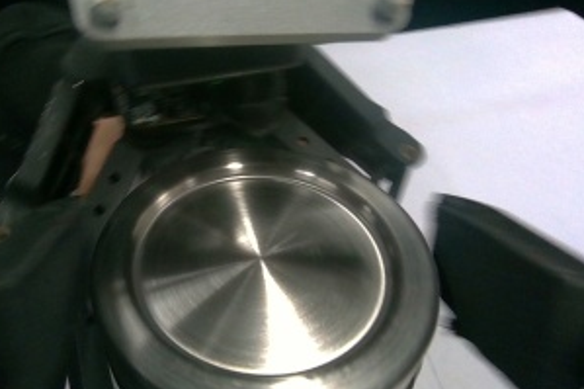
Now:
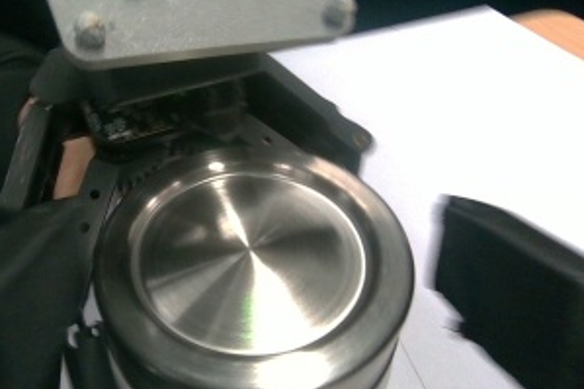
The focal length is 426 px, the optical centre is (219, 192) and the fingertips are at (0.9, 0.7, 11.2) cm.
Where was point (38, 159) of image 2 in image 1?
[61, 135]
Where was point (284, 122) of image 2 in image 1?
[326, 122]
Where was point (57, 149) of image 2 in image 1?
[86, 127]
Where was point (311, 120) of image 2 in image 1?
[355, 123]
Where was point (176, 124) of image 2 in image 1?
[207, 113]
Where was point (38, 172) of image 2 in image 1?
[60, 149]
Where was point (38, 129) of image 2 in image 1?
[65, 106]
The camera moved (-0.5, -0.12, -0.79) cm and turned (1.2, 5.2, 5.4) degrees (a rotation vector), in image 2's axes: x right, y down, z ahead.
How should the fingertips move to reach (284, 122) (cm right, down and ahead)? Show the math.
Same point in image 1: (326, 122)
Lens distortion: small
Without the rotation = (326, 122) rotated by (-1.2, -5.2, -5.4) degrees = (279, 125)
Disparity in x = 279 - 284 = -5 px, too small to triangulate
Depth by eye ≈ 15.3 cm
Right of the camera = (x - centre x) · depth / focal length = (284 - 219) · 15.3 / 426 = 2.3 cm
Down from the camera = (y - centre y) · depth / focal length = (122 - 192) · 15.3 / 426 = -2.5 cm
Offset = (right, down, depth) - fingertips = (2.3, -2.5, 15.3) - (0.9, 0.7, 11.2) = (1.4, -3.2, 4.1) cm
Between the fingers? no
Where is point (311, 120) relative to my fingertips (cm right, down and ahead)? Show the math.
Same point in image 1: (355, 123)
Lens distortion: small
Without the rotation = (355, 123) rotated by (-1.2, -5.2, -5.4) degrees = (307, 123)
Disparity in x = 307 - 311 = -4 px, too small to triangulate
Depth by eye ≈ 14.6 cm
Right of the camera = (x - centre x) · depth / focal length = (311 - 219) · 14.6 / 426 = 3.2 cm
Down from the camera = (y - centre y) · depth / focal length = (120 - 192) · 14.6 / 426 = -2.5 cm
Offset = (right, down, depth) - fingertips = (3.2, -2.5, 14.6) - (0.9, 0.7, 11.2) = (2.3, -3.2, 3.4) cm
Between the fingers? no
